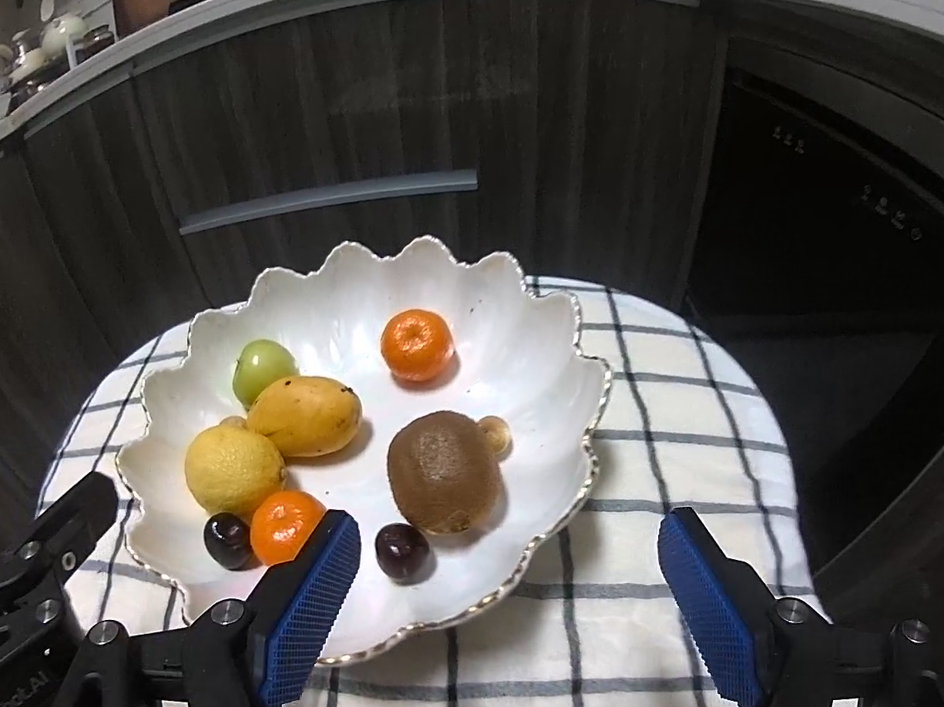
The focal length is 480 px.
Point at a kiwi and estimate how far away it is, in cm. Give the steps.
Location: (446, 474)
Endpoints: (422, 416), (466, 532)
Size in pixels = sqrt((466 - 422)^2 + (532 - 416)^2) = 124 px
Real size: about 6.1 cm
Distance = focal length * real size / size in pixels = 480 * 6.1 / 124 = 23.6 cm
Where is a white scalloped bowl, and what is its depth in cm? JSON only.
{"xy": [546, 349], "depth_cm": 28.7}
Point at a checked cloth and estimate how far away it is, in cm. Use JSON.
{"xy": [654, 395], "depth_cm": 32.0}
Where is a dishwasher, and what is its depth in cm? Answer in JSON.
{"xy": [871, 227], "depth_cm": 36.8}
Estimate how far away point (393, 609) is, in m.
0.211
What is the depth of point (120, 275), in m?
0.769
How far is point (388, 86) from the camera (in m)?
0.618
